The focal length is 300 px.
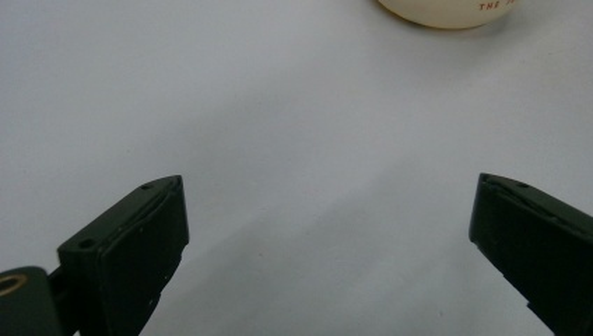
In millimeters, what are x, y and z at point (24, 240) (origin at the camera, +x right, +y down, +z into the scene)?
(-115, 30, 127)

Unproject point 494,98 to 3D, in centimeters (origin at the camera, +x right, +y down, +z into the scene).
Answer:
(10.7, -3.8, 16.3)

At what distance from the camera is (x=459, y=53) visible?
17.9 cm

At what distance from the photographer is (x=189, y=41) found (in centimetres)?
18.5

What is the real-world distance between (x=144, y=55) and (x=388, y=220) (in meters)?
0.165

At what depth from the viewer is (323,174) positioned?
0.142 m

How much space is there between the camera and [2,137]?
15.2cm

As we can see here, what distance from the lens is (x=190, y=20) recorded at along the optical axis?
19.4 centimetres

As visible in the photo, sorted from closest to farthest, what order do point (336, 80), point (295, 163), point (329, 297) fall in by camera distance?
point (329, 297)
point (295, 163)
point (336, 80)

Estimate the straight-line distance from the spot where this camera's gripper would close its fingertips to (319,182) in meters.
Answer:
0.027

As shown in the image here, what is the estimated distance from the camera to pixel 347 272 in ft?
0.399

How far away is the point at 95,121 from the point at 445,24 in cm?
20.2

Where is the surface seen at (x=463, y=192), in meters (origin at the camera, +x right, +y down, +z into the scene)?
(0.076, 0.011, 0.137)

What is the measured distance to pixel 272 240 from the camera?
128 millimetres

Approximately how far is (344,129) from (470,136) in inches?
2.48

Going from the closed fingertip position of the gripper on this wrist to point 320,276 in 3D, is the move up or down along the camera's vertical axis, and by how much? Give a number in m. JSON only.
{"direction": "down", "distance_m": 0.036}

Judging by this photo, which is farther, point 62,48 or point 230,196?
point 62,48

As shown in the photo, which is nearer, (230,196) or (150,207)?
(150,207)

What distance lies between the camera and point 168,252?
0.077 m

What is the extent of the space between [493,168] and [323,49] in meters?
0.111

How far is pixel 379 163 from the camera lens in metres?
0.145

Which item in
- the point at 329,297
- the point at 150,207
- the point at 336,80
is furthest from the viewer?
the point at 336,80

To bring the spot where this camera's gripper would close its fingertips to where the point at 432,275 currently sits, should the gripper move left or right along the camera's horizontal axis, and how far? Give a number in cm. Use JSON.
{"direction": "right", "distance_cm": 4.5}

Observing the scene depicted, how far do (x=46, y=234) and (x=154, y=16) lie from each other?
5.71 inches

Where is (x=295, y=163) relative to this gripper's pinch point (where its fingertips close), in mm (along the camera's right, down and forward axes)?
(-10, -10, 31)

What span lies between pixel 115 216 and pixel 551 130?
19.3 centimetres
